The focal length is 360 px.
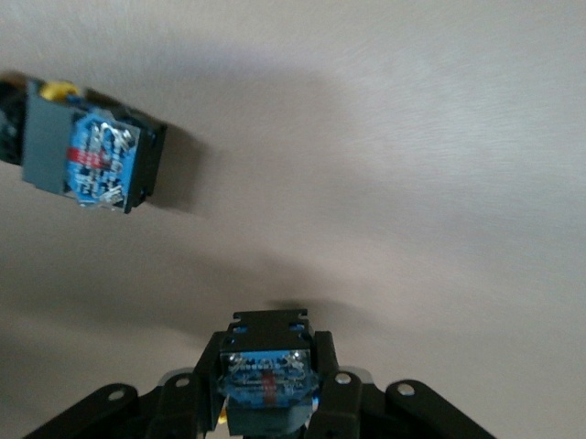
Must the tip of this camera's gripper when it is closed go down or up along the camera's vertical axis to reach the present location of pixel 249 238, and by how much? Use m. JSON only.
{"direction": "up", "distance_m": 0.052}

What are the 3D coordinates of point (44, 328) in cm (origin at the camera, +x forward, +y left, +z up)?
(18.1, 12.9, -5.6)

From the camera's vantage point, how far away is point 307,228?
16.2 centimetres

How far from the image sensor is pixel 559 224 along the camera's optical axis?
0.159 metres

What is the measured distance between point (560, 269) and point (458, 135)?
0.274 feet

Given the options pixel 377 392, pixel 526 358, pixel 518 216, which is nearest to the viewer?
pixel 377 392

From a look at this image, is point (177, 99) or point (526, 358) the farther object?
point (526, 358)

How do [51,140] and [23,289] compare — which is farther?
[23,289]

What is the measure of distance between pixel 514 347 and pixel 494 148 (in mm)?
104

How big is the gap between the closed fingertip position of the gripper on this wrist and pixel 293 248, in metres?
0.048

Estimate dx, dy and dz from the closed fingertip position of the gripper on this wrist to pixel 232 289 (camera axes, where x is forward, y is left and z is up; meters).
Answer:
(0.008, 0.020, 0.027)

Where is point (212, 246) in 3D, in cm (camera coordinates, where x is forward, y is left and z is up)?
(16.5, 3.8, -1.2)

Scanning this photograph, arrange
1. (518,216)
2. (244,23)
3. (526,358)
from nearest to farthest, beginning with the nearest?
(244,23)
(518,216)
(526,358)

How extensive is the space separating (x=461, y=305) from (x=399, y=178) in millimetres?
72

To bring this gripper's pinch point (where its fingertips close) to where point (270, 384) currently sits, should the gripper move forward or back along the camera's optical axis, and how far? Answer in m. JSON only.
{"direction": "back", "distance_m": 0.039}

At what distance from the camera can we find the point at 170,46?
0.140 meters

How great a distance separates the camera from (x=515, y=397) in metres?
0.188

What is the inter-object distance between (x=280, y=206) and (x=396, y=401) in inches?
3.52

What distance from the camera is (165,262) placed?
0.552 ft

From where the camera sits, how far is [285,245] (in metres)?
0.164

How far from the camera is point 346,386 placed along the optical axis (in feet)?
0.366

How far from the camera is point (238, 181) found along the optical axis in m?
0.156

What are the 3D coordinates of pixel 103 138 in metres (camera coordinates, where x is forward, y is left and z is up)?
(0.125, 0.068, 0.029)

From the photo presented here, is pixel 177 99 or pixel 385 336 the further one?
pixel 385 336

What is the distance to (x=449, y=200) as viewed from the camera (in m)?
0.157

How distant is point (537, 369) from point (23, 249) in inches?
10.40

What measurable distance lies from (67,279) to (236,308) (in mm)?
84
